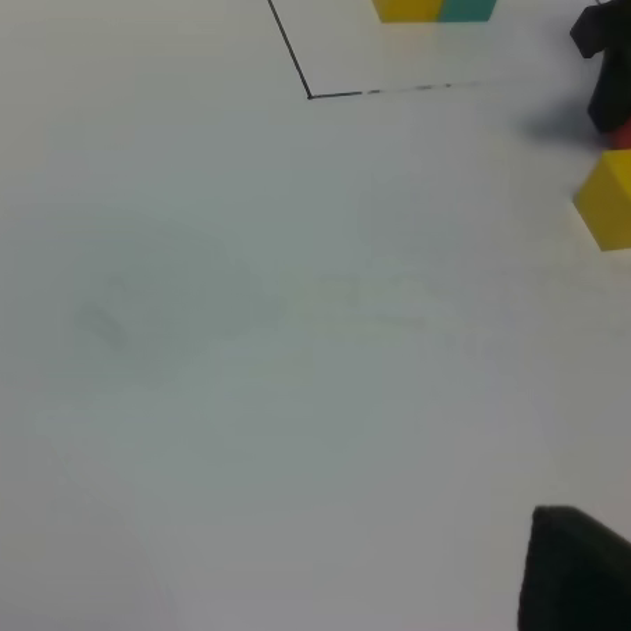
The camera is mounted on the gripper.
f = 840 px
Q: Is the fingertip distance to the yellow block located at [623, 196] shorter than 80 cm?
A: yes
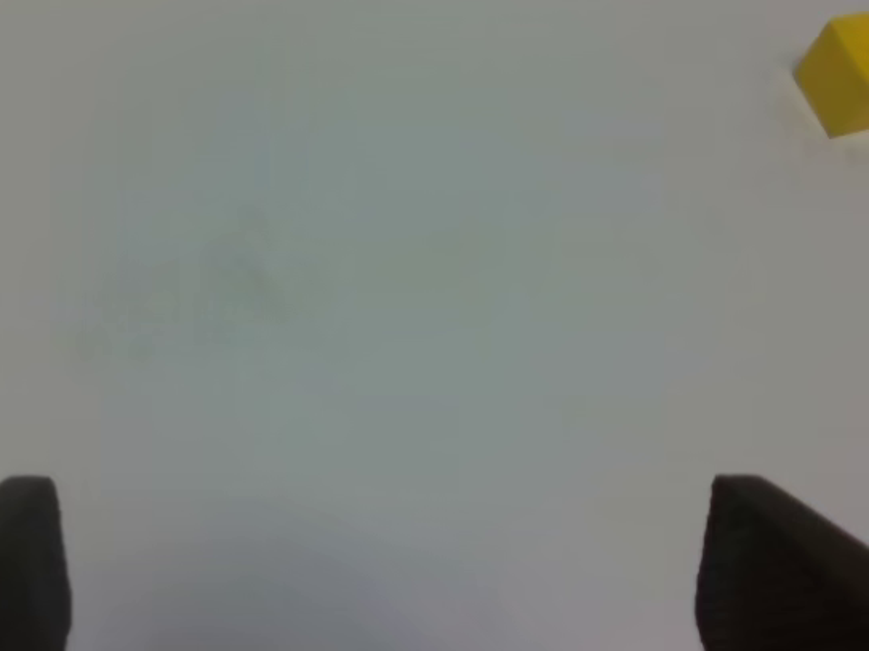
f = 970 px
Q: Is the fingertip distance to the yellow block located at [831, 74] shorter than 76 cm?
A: yes
